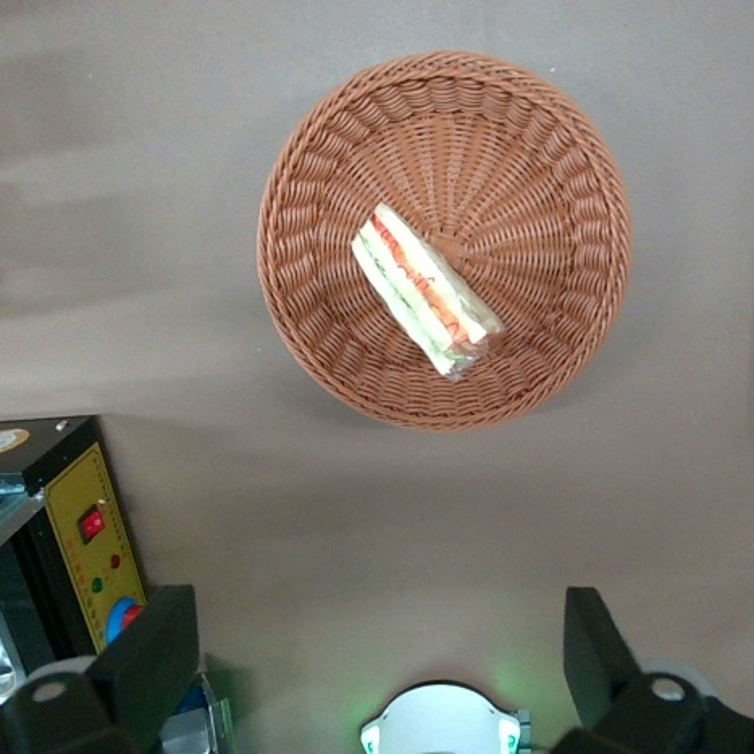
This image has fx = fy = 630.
[request] how far ahead along the gripper direction is the basket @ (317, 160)
[reply] roughly 35.6cm
[request] In the wrist view, how should the gripper be shifted to sit in line with the sandwich?
[reply] 0.8cm right; 8.1cm up
[request] Gripper-to-basket alignment offset, please.
[reply] 7.5cm left; 17.9cm up
